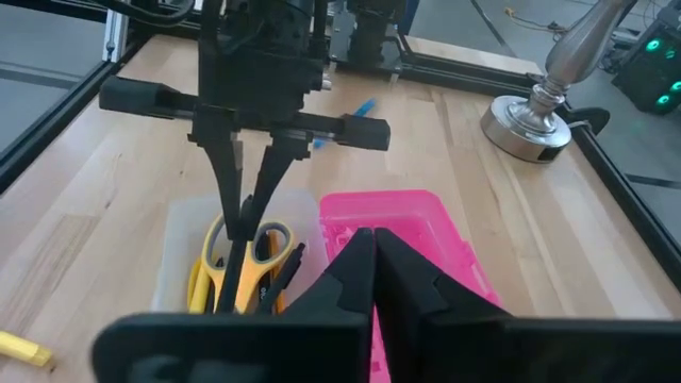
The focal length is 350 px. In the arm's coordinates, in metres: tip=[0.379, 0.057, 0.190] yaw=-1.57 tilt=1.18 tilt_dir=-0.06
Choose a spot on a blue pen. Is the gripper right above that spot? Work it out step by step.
Blue pen: at (367, 105)
Spot straight below the gripper: below the image
Offset right in the image: about 0.057 m
Offset up in the image: about 0.400 m
Image right, in the arm's axes = (cos(yaw), sin(yaw)) = (cos(-1.57), sin(-1.57)) = (0.001, -1.000)
Image up, in the arm's axes = (-sin(yaw), cos(yaw)) = (1.000, 0.001)
Move = offset right * image right + offset up * image up = 0.057 * (0.001, -1.000) + 0.400 * (1.000, 0.001) = (0.400, -0.057) m
Goal = tip + move = (0.379, 0.057) + (0.400, -0.057) = (0.779, 0.000) m
Length of the move = sqrt(0.400^2 + (-0.057)^2) = 0.404 m
Lined up (within 0.02 m)? 0.404 >= 0.02, so no
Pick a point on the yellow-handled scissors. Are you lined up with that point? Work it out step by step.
Yellow-handled scissors: at (256, 267)
Spot straight below the gripper: below the image
Offset right in the image: about -0.054 m
Offset up in the image: about 0.098 m
Image right, in the arm's axes = (cos(yaw), sin(yaw)) = (cos(-1.57), sin(-1.57)) = (0.001, -1.000)
Image up, in the arm's axes = (-sin(yaw), cos(yaw)) = (1.000, 0.001)
Move = offset right * image right + offset up * image up = -0.054 * (0.001, -1.000) + 0.098 * (1.000, 0.001) = (0.098, 0.054) m
Goal = tip + move = (0.379, 0.057) + (0.098, 0.054) = (0.477, 0.111) m
Length of the move = sqrt(0.098^2 + 0.054^2) = 0.112 m
Lined up (within 0.02 m)? 0.112 >= 0.02, so no
